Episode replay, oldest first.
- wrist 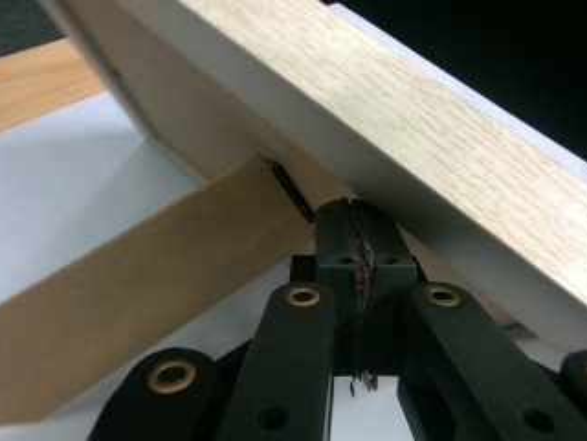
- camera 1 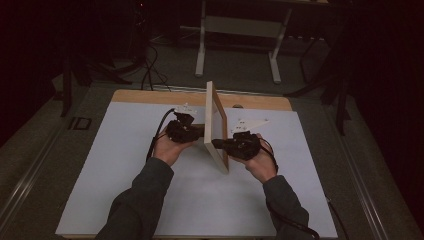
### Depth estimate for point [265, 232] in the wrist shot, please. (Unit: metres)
Approximately 0.220m.

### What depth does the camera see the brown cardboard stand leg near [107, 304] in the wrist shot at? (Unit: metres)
Approximately 0.176m.

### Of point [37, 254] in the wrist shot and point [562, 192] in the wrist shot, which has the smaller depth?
Point [562, 192] in the wrist shot.

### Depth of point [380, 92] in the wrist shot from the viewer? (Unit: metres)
Approximately 0.100m.

